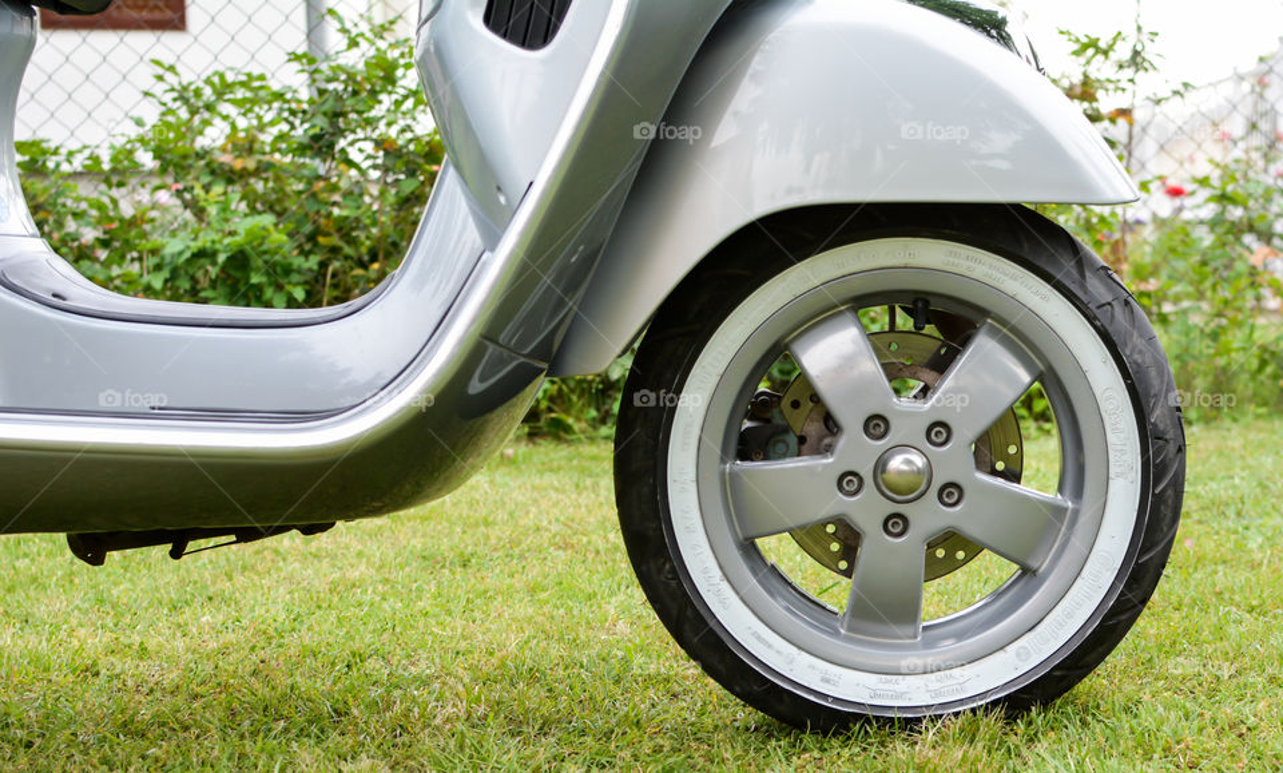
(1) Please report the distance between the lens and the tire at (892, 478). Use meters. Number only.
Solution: 1.34
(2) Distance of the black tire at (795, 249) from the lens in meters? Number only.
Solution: 1.33
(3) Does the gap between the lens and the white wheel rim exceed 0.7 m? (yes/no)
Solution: Yes.
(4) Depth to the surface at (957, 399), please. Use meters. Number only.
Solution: 1.35
